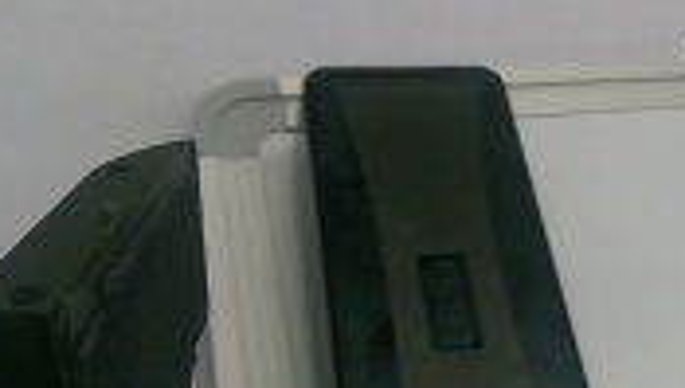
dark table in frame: no
farther from lens, point (291,107) or point (334,158): point (291,107)
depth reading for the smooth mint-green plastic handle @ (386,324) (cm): can't see any smooth mint-green plastic handle
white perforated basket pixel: can't see any white perforated basket
the eraser @ (467,346) camera distance (cm): 17
sensor-to-point (217,339) distance (cm): 19
